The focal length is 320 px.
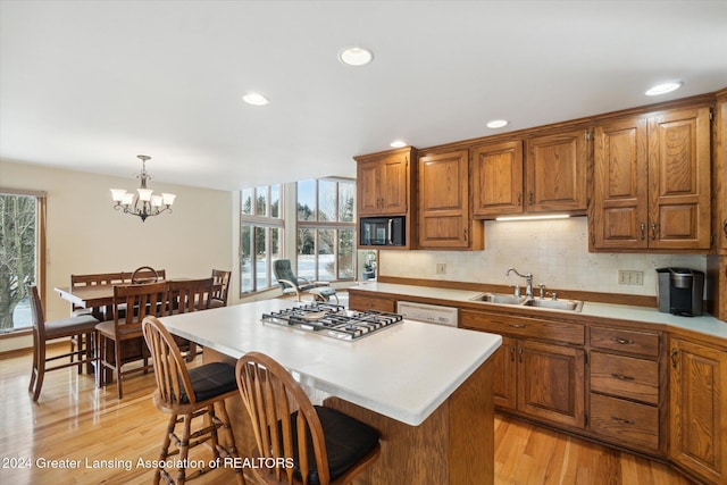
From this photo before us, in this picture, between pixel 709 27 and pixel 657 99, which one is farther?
pixel 657 99

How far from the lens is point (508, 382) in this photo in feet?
8.22

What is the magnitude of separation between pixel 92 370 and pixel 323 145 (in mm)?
3626

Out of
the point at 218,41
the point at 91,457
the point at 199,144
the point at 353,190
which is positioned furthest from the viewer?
the point at 353,190

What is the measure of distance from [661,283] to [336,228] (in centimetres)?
726

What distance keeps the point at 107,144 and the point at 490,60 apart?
12.2 ft

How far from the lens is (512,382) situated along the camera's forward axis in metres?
2.49

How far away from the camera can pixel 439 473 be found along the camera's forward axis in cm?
118

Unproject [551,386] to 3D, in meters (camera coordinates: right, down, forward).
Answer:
(1.39, 1.07, 2.33)

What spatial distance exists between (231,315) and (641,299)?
10.2 ft

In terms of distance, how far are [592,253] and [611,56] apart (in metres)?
1.61

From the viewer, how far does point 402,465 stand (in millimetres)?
1297

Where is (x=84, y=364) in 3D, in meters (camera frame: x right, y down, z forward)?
(-2.98, 1.30, 3.37)

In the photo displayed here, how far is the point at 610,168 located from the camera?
7.86 feet

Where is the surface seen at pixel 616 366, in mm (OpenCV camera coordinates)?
(1703, 834, 2123)

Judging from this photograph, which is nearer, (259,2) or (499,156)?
(259,2)

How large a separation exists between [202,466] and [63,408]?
1.71 m

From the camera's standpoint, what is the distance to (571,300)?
275 cm

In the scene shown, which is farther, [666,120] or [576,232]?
[576,232]

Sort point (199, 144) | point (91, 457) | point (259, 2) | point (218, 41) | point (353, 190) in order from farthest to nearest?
point (353, 190)
point (199, 144)
point (91, 457)
point (218, 41)
point (259, 2)

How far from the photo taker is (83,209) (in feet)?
15.0

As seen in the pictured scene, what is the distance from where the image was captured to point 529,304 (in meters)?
2.78

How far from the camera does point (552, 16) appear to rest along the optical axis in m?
1.40
